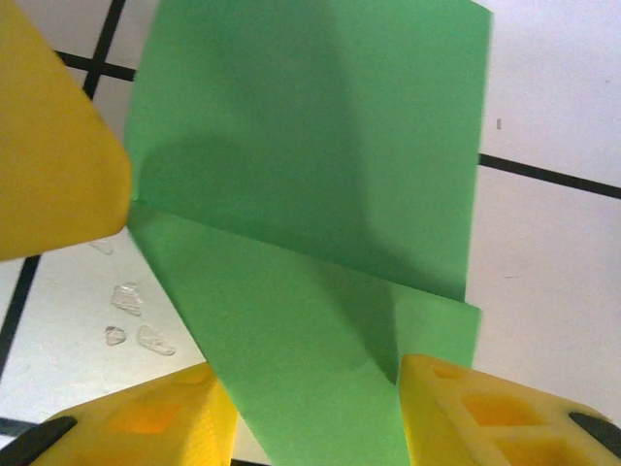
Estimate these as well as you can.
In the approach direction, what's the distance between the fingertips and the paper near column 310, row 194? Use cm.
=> About 3.6 centimeters.
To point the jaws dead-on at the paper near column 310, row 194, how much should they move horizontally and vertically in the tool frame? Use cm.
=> Left by 0.2 centimeters, up by 3.4 centimeters.
